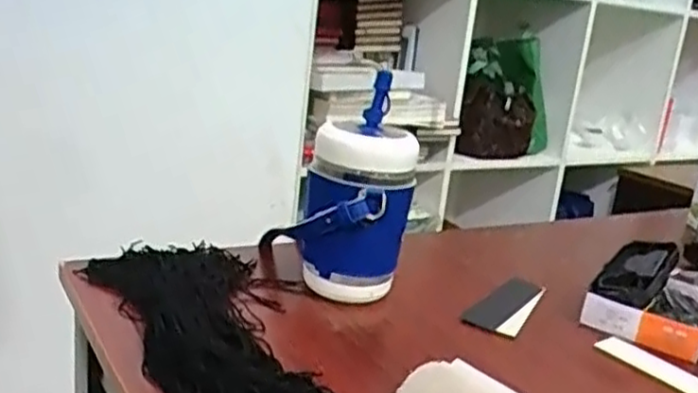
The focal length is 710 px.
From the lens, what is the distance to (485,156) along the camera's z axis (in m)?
2.052

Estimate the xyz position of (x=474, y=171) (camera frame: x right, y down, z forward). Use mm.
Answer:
(376, -75, 2137)

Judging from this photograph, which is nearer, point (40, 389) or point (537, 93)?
point (40, 389)

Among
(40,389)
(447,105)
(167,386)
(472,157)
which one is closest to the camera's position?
(167,386)

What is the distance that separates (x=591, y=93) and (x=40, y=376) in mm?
1984

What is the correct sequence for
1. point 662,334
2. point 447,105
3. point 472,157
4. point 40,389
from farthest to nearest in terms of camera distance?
point 472,157, point 447,105, point 40,389, point 662,334

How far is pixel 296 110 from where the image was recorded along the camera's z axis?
1.659 metres

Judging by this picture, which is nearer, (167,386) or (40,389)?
(167,386)

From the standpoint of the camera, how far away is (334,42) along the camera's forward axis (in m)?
1.932

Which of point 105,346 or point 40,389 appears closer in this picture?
point 105,346

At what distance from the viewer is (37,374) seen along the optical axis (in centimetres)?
133.2

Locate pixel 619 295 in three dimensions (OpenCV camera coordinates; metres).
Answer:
(0.237, 0.087, 0.625)

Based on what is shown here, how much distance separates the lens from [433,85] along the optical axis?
70.83 inches

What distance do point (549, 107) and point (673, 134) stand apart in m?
0.799

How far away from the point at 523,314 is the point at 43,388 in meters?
1.062

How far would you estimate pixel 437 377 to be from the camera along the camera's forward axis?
462 millimetres

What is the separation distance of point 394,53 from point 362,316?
146.1 cm

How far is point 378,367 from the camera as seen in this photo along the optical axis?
0.521m

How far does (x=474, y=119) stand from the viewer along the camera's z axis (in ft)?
6.355

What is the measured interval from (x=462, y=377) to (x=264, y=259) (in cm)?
31.4

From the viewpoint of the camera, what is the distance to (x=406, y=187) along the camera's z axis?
60.1cm

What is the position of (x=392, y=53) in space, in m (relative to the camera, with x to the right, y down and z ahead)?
(0.122, -0.397, 1.975)

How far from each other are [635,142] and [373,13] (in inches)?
44.27
